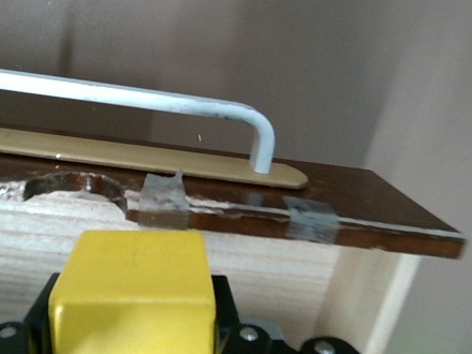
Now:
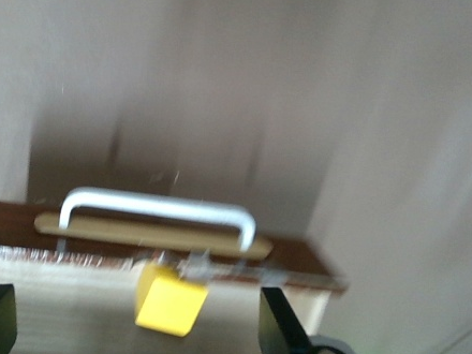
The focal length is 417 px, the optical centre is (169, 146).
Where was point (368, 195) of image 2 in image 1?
[455, 124]
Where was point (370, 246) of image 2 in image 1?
[456, 204]
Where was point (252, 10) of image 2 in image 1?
out of view
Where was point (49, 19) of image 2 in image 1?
out of view
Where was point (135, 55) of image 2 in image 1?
out of view
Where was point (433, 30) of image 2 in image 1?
out of view
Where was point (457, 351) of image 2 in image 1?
out of view
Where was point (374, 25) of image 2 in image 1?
out of view
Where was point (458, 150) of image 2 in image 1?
out of view
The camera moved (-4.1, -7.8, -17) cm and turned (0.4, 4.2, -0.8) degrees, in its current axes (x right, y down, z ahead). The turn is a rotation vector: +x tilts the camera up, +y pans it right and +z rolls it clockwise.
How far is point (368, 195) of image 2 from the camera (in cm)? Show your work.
In image 1: (455, 124)
Lens distortion: small
With the camera's turn undone = (455, 124) rotated by (-0.4, -4.2, 0.8) degrees = (412, 131)
Shift in y = 131 - 195 = -64 px
Pixels from centre = 131 - 146 = -15 px
Depth = (focal length * move down - pixels from centre * move ahead) / shift = (417 * (-7.8) - (-15) * (-17)) / (-64) = (-3252.6 - 255) / (-64) = -3507.6 / (-64) = 54.8 cm
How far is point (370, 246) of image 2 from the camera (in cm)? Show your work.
In image 1: (456, 204)
Lens distortion: small
With the camera's turn undone = (456, 204) rotated by (-0.4, -4.2, 0.8) degrees = (412, 208)
Shift in x = 412 - 370 = 42 px
Pixels from centre = 412 - 169 = 243 px
Depth = (focal length * move right - pixels from centre * move ahead) / shift = (417 * (-4.1) - 243 * (-17)) / 42 = (-1709.7 - (-4131)) / 42 = 2421.3 / 42 = 57.7 cm
